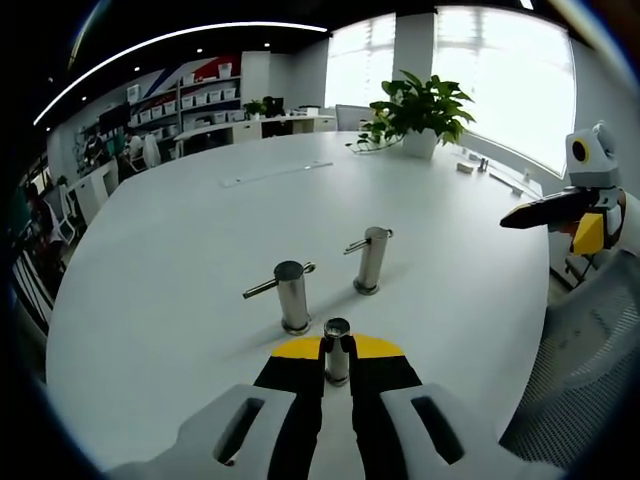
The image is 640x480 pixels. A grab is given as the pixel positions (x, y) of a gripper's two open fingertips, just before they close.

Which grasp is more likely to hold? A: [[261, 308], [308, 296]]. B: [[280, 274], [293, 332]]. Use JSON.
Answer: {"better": "B", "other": "too_narrow"}

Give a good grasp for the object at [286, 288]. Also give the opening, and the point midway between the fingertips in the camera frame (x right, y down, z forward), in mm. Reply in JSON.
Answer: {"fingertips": [[264, 280], [318, 329]], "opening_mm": 62, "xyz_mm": [-34, 43, 148]}

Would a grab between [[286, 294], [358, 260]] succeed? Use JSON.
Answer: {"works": false, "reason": "finger_hits_object"}

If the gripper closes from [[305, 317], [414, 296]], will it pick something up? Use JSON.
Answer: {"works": false, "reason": "misses"}

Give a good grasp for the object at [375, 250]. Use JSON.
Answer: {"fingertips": [[339, 252], [396, 277]]}

